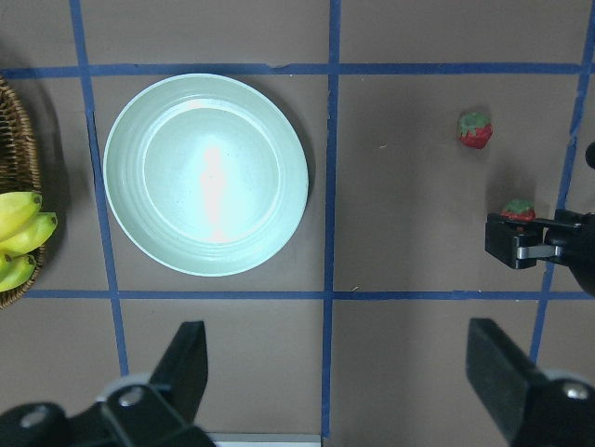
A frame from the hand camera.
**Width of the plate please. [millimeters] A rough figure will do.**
195

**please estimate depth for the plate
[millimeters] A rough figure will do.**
437

